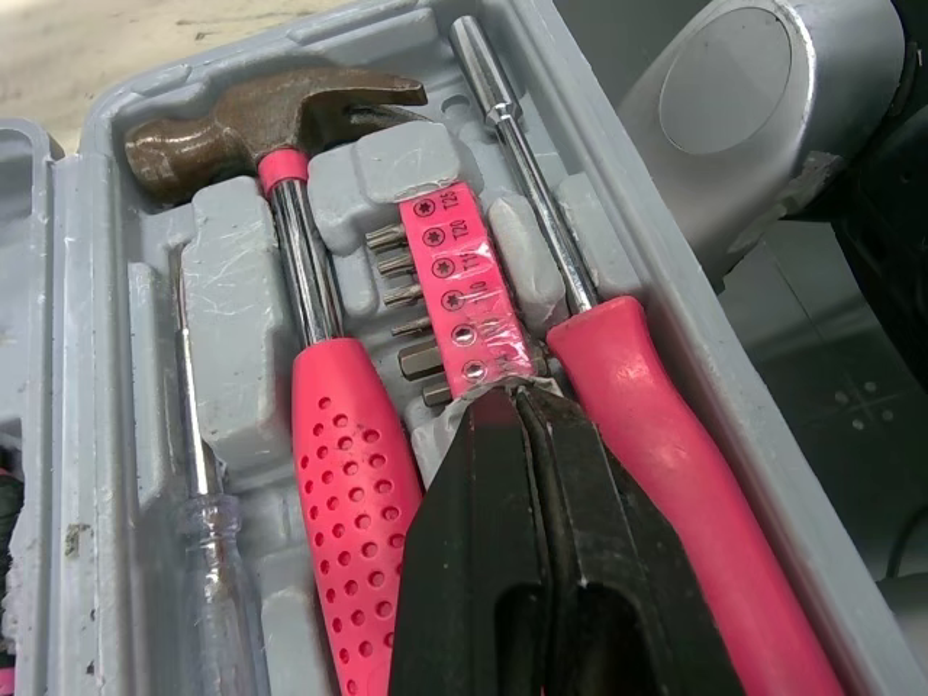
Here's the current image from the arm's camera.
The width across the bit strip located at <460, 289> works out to 16 millimetres.
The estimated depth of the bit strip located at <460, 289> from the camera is 114 millimetres.
